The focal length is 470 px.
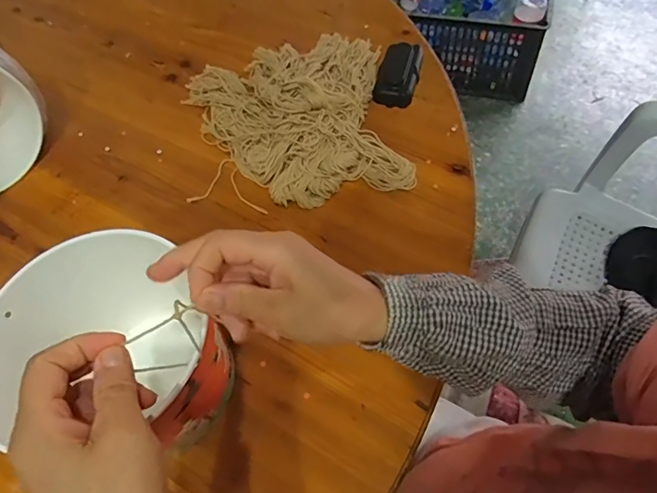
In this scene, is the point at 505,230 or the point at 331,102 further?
the point at 505,230

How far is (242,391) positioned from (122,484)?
0.724 feet

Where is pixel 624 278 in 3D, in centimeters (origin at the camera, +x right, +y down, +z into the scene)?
(54.4, 5.9, 84.0)

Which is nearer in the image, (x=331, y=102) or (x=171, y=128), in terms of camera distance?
(x=331, y=102)

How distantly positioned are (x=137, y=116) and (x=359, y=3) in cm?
36.7

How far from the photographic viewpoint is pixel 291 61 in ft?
1.979

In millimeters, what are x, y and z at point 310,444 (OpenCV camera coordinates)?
(-15, 168, 397)

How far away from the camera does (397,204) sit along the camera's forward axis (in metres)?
0.519

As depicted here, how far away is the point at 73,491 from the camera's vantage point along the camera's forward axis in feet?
0.676

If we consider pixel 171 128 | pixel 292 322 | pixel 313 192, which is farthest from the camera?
pixel 171 128

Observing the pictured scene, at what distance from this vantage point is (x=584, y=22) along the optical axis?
5.800ft

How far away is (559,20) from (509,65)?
1.670 ft

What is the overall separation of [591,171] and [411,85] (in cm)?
48.9

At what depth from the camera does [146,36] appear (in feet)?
2.352

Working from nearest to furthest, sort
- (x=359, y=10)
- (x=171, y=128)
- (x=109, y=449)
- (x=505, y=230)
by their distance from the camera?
(x=109, y=449), (x=171, y=128), (x=359, y=10), (x=505, y=230)

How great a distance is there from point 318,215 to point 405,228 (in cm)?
9.8

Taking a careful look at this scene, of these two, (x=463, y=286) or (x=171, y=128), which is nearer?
(x=463, y=286)

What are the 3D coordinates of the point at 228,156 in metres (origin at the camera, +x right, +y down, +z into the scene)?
(-0.121, -0.109, 0.572)

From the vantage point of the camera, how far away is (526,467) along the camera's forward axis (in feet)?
1.311

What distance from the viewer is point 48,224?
54.9 centimetres

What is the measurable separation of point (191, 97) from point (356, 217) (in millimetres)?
291

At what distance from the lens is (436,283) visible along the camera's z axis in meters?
0.326

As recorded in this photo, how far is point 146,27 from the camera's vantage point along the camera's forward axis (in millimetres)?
730
